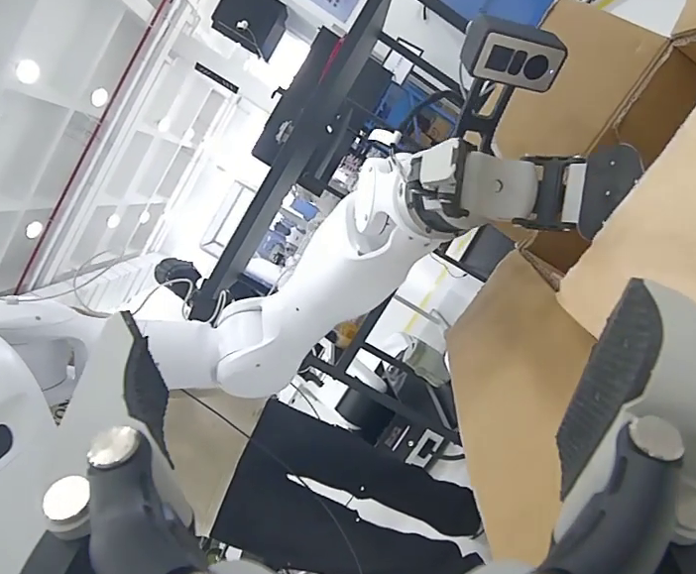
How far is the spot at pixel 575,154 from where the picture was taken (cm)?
About 43.9 cm.

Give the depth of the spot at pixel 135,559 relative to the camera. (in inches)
It's about 2.7 in away.

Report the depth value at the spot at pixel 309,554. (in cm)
The depth is 113.6 cm.

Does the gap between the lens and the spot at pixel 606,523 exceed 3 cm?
yes

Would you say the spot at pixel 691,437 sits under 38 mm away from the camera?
no

